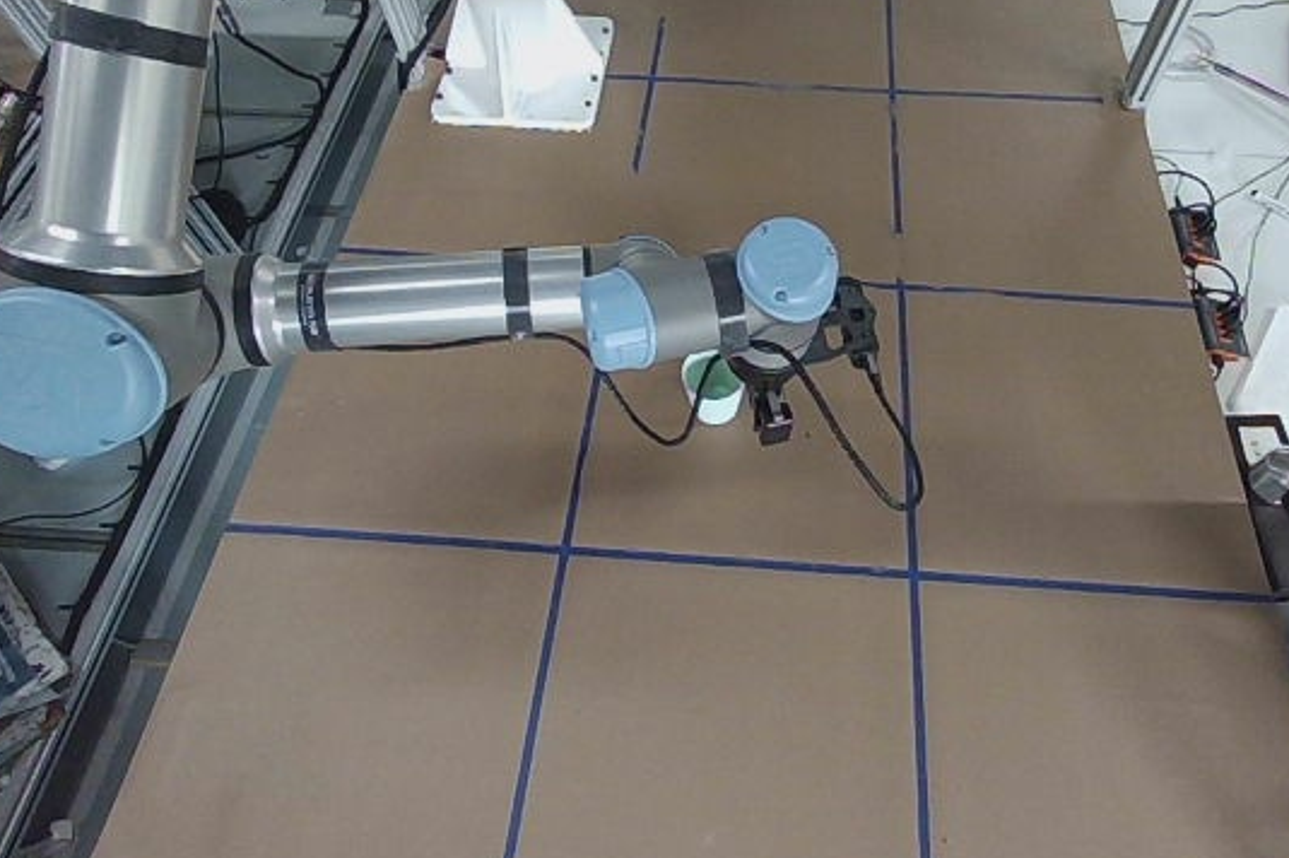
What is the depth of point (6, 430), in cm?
55.6
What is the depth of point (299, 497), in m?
1.059
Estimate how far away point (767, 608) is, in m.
0.984
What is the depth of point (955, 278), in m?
1.246
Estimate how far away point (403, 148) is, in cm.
138.8
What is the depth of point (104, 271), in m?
0.554
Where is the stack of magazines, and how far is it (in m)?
(15, 676), 1.519 m
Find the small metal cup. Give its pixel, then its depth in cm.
(1275, 473), 108.8 cm
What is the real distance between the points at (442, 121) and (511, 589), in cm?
76.7
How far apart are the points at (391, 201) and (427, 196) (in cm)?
5.2
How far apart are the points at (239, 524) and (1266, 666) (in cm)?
115.6
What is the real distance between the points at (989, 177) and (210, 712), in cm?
120.0
